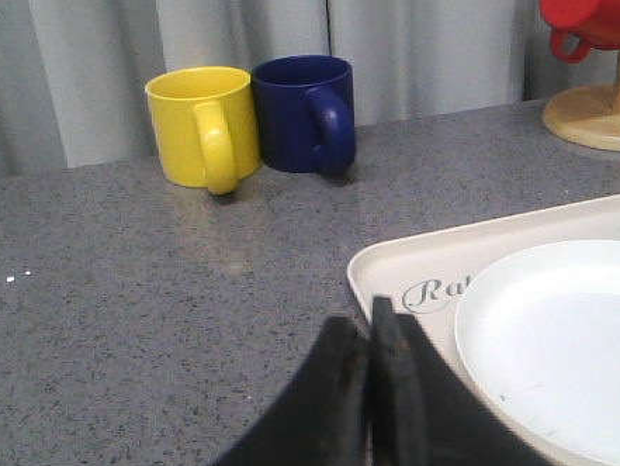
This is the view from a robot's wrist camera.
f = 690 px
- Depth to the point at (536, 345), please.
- 38 centimeters
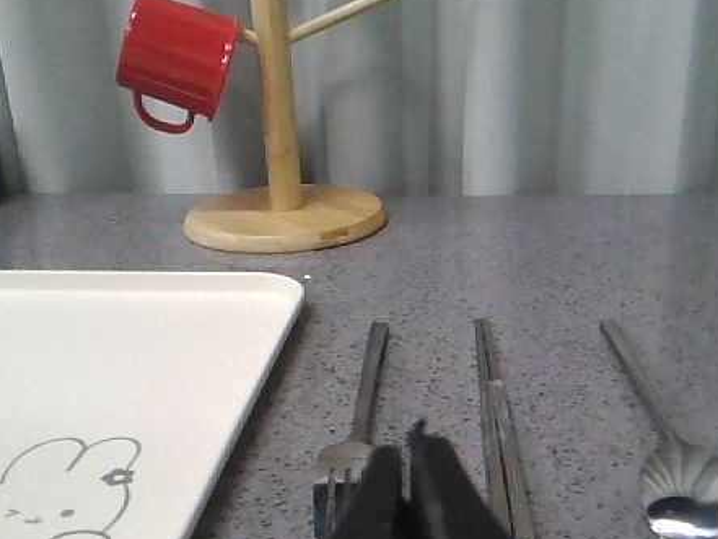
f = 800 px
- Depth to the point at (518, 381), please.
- 36 centimeters
